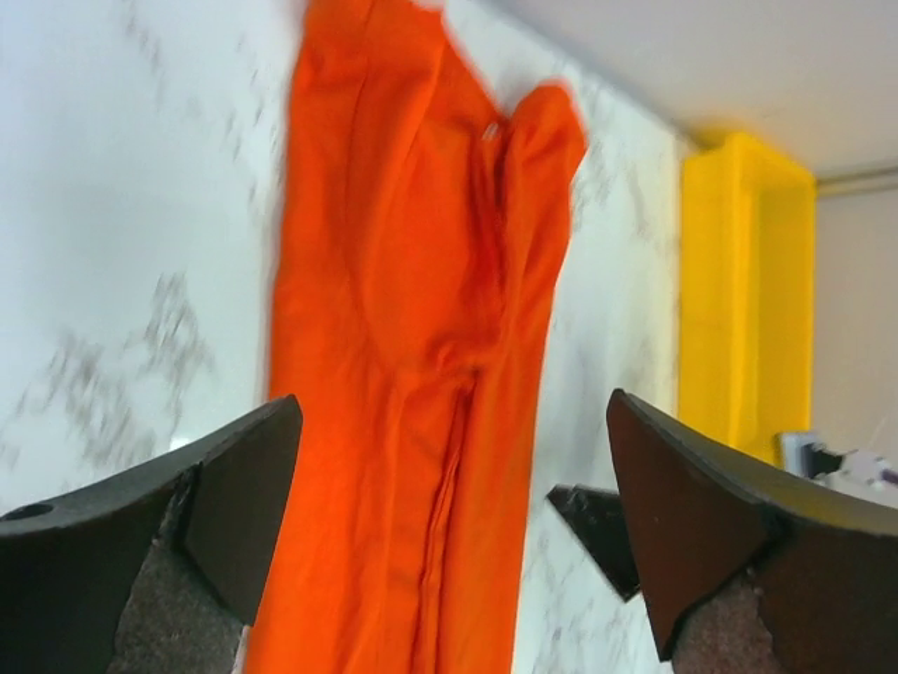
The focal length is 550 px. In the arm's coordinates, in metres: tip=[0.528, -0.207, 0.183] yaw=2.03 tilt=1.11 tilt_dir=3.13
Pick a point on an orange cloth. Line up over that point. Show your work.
Orange cloth: at (428, 209)
Going straight down, the gripper lands at: (230, 389)
Error right in the image ≈ 0.107 m
Error up in the image ≈ 0.104 m
Image right, in the arm's axes = (cos(yaw), sin(yaw)) = (cos(2.03), sin(2.03)) = (-0.443, 0.896)
Image up, in the arm's axes = (-sin(yaw), cos(yaw)) = (-0.896, -0.443)
Move = error right × image right + error up × image up = 0.107 × (-0.443, 0.896) + 0.104 × (-0.896, -0.443) = (-0.141, 0.050) m
Target = tip + move = (0.528, -0.207) + (-0.141, 0.050) = (0.387, -0.157) m
Length of the move = √((-0.141)² + 0.050²) = 0.150 m
Lined up before the move (within 0.02 m)? 0.150 ≥ 0.02, so no
